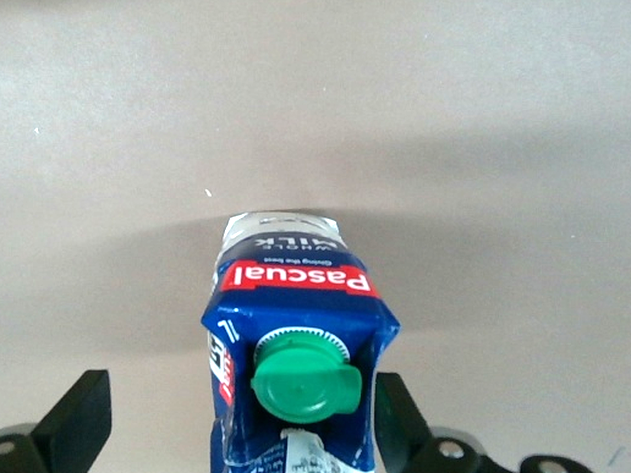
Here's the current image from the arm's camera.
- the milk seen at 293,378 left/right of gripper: right
